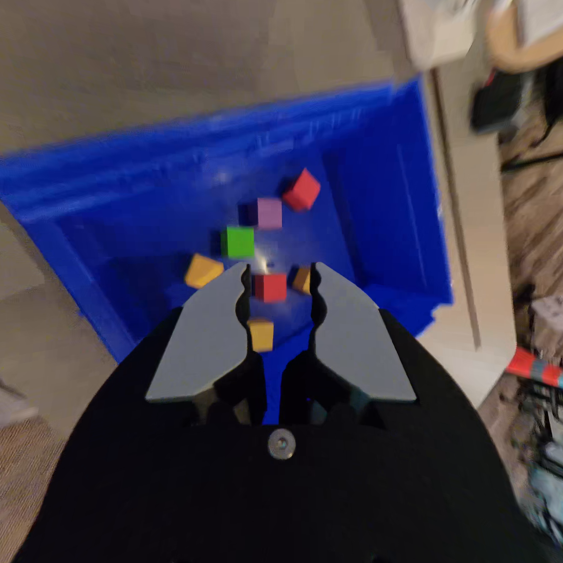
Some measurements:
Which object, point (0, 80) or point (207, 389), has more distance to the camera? point (0, 80)
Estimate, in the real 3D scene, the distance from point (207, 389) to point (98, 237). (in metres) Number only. 0.185
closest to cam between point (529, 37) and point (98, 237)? point (98, 237)
